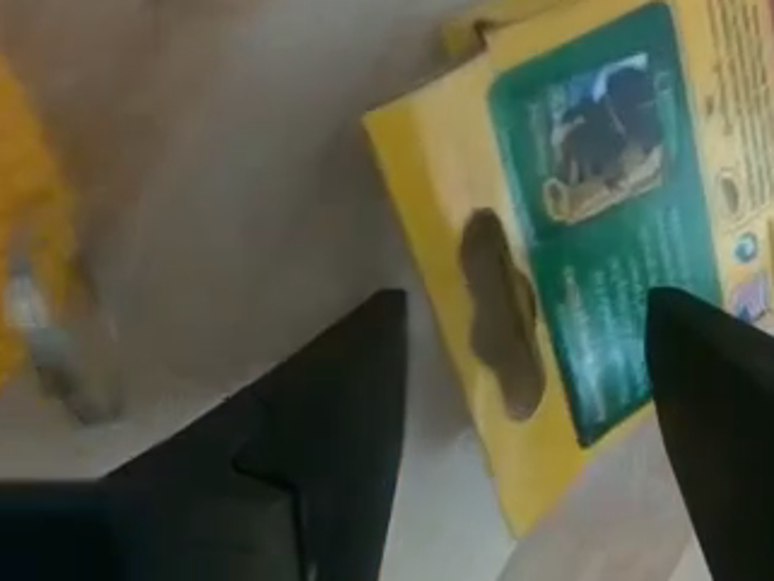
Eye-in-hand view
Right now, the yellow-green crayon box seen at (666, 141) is 3 centimetres from the gripper tips.
